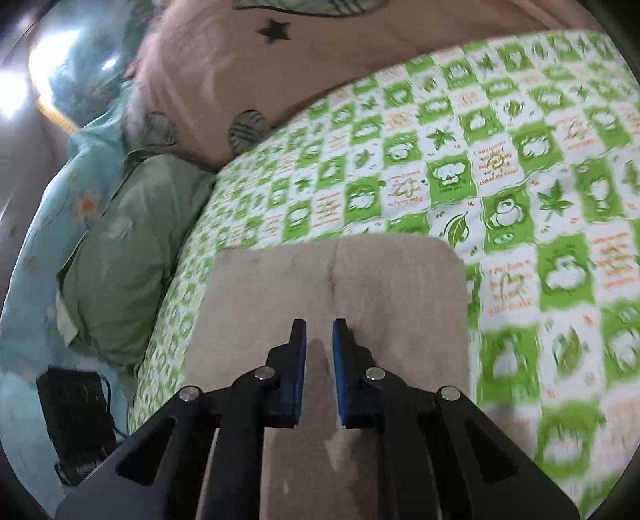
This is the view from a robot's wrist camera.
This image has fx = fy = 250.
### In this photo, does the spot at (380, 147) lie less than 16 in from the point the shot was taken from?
yes

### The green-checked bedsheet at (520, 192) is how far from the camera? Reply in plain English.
The depth at the green-checked bedsheet at (520, 192) is 4.8 in.

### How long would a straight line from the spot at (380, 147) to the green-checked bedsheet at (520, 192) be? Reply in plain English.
The distance from the spot at (380, 147) to the green-checked bedsheet at (520, 192) is 5.7 in.

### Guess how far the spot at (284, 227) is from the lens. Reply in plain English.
The spot at (284, 227) lies at roughly 10.8 in from the camera.

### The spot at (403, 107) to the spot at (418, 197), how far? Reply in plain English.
Measured in 3D, the distance from the spot at (403, 107) to the spot at (418, 197) is 5.2 in.

